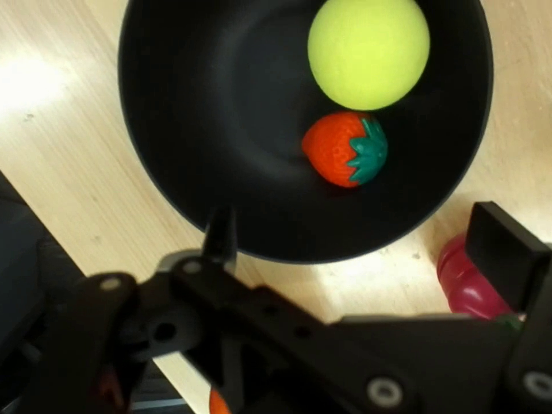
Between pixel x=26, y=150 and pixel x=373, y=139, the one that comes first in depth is pixel x=373, y=139.
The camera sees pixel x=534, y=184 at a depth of 10 inches.
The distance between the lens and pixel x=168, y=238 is 12 inches.
